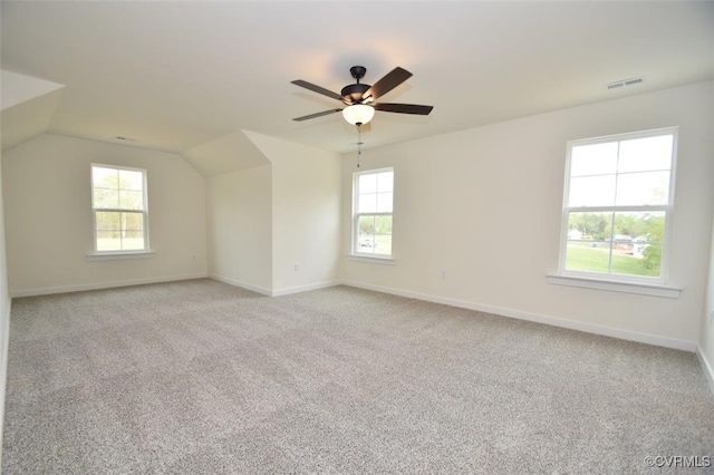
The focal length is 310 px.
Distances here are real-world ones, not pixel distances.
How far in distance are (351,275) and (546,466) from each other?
4.48 metres

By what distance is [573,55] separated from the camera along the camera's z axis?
241 cm

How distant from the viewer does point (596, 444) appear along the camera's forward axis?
1.73 meters

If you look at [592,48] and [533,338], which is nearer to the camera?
[592,48]

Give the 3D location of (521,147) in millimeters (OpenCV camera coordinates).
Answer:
(2074, -1132, 3861)

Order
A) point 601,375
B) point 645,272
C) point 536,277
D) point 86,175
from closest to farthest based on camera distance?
point 601,375
point 645,272
point 536,277
point 86,175

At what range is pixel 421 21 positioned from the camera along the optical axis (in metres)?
2.04

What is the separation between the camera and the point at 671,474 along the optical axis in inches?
60.5

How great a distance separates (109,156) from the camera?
5391 millimetres

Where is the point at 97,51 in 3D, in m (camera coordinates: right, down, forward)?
(-2.05, -1.47, 2.42)

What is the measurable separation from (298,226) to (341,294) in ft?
4.58

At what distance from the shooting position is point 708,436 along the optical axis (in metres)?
1.79

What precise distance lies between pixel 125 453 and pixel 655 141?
197 inches

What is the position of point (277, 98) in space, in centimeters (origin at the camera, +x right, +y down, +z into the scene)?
(-86, -150, 331)

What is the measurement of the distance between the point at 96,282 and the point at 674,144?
26.9 feet

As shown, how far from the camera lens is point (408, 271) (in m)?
5.04

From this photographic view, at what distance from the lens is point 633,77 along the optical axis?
2.79 metres

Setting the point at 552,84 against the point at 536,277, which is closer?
the point at 552,84

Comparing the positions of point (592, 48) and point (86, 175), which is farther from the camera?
point (86, 175)

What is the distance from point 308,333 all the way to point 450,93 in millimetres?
2967

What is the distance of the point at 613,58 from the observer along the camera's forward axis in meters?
2.46

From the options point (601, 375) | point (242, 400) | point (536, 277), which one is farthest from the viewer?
point (536, 277)

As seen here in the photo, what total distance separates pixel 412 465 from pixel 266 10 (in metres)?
2.77
